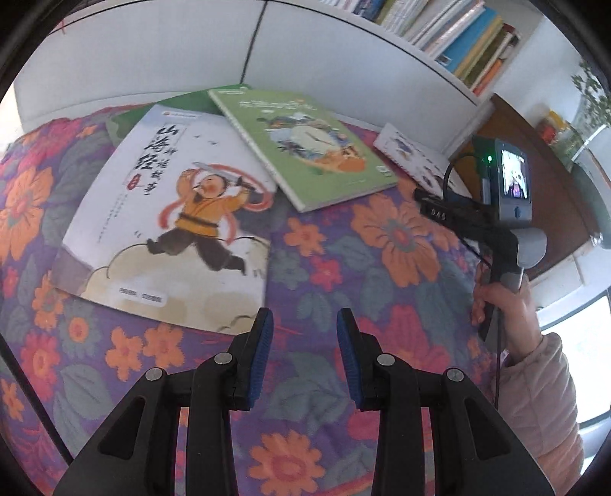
| 3D distance between the dark green book @ (126, 120) and the white book @ (172, 217) (inches) | 6.9 |
| front-most of the cloth @ (343, 267), the white book @ (172, 217) | white book |
| line length pixel (192, 287) to the cloth @ (343, 267) (inches) | 4.6 |
| the dark green book @ (126, 120) vs pixel (192, 287) farther | dark green book @ (126, 120) |
